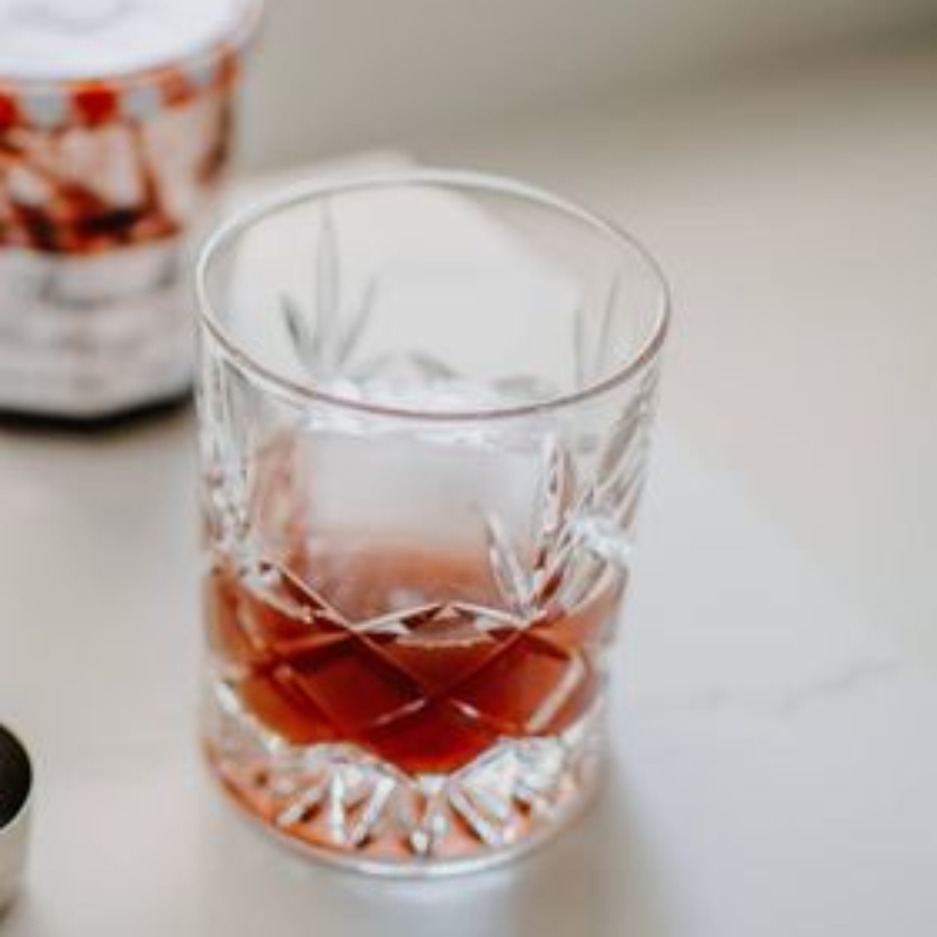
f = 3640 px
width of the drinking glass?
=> 78 mm
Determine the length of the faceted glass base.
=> 68 mm
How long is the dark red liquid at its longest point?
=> 70 mm
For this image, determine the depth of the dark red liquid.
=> 643 mm
